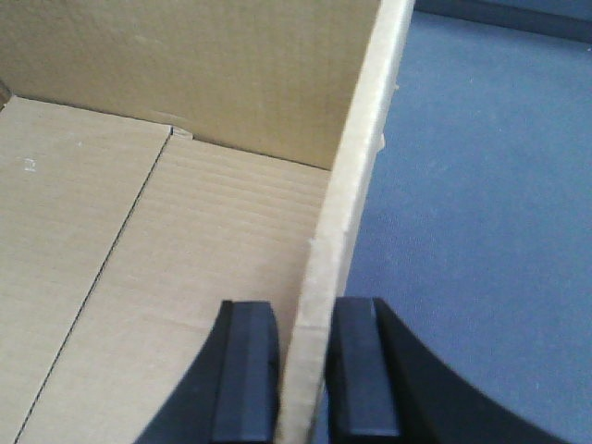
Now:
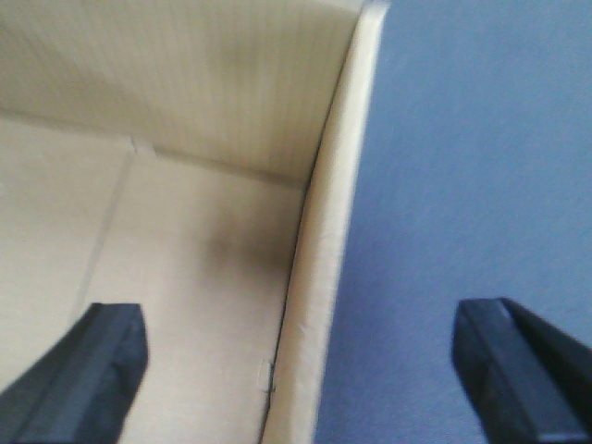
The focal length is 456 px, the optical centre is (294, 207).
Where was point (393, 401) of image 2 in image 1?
hidden
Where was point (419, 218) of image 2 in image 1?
[455, 293]
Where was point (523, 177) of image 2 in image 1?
[537, 269]
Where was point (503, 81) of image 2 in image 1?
[522, 199]
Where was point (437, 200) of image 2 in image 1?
[469, 281]
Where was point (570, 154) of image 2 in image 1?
[576, 255]
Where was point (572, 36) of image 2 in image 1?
[577, 169]
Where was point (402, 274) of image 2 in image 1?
[441, 333]
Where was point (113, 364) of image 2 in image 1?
on the gripper
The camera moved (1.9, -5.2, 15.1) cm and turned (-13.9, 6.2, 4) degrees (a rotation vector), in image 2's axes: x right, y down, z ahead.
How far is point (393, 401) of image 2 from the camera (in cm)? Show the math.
In image 1: hidden, so can't triangulate
Depth: about 33.5 cm
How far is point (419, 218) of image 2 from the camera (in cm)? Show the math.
In image 1: (455, 293)
Lens distortion: small
With the camera's turn undone = (455, 293) rotated by (13.9, -6.2, -4) degrees = (401, 171)
Shift in y = 171 - 218 = -47 px
Pixels from centre = 171 - 207 = -36 px
Depth = (focal length * move down - pixels from centre * move ahead) / shift = (456 * (-5.2) - (-36) * 15.1) / (-47) = (-2371.2 - (-543.6)) / (-47) = -1827.6 / (-47) = 38.9 cm
